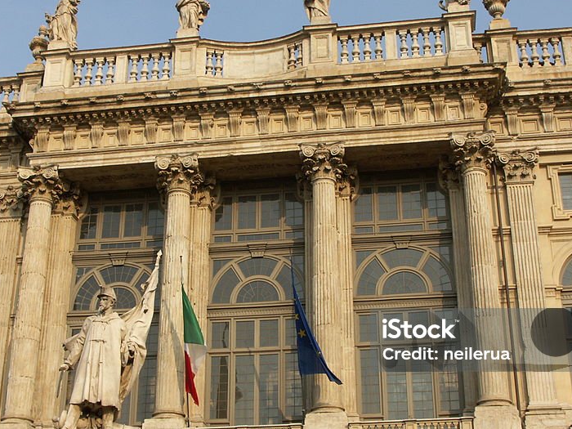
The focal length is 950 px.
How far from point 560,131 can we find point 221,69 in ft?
28.5

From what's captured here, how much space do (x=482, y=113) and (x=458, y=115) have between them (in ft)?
1.83

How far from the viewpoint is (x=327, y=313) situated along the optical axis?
69.3 feet

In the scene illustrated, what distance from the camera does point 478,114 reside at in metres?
22.6

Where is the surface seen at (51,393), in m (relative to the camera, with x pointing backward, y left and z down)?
(-22.18, 5.50, 4.19)

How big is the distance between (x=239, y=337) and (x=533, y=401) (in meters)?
6.87

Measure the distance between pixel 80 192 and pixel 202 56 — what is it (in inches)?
185

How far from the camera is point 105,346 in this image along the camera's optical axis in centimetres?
1267

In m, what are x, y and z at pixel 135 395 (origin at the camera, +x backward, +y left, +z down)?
(-22.31, 3.55, 4.26)

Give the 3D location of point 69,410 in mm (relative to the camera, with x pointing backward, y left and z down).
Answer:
(-12189, 2784, 2526)

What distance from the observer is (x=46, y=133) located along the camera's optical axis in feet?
78.8

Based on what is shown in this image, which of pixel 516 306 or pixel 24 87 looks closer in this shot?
pixel 516 306

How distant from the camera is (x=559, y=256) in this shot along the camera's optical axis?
72.7 feet

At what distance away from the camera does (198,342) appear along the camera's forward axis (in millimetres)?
20324

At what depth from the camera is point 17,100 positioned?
2602 centimetres

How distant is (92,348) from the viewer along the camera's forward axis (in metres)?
12.6

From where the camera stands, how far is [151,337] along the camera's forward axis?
23.0 m

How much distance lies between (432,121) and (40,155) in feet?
31.9

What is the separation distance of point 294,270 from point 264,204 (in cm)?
209
